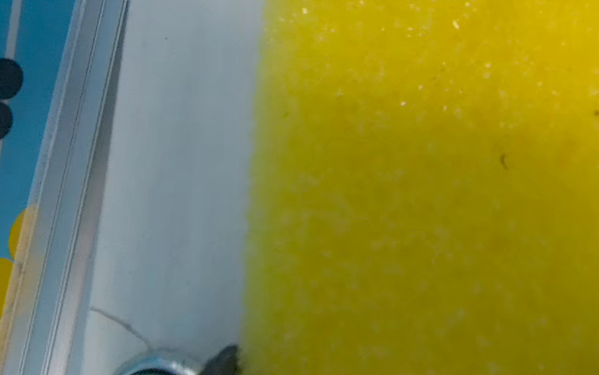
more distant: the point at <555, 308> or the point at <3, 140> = the point at <3, 140>
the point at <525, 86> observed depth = 0.079 meters
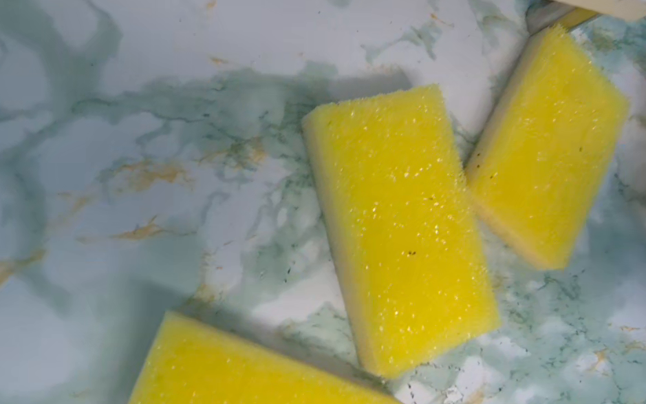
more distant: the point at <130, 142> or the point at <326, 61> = the point at <326, 61>
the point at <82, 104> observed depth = 0.187 meters
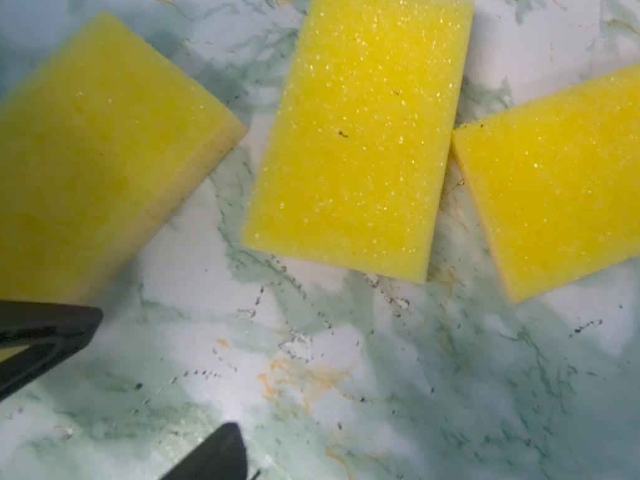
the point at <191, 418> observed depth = 0.179 meters
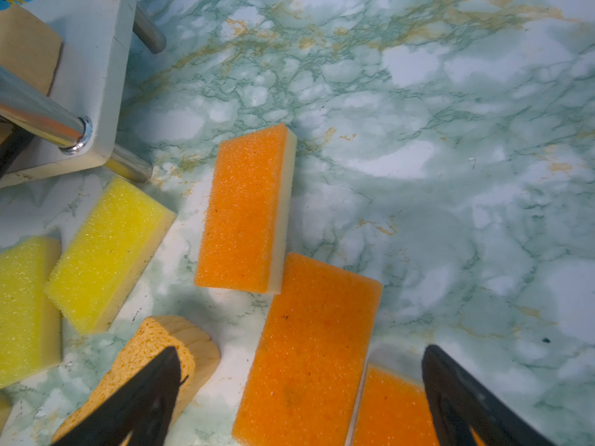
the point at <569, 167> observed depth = 0.166 meters
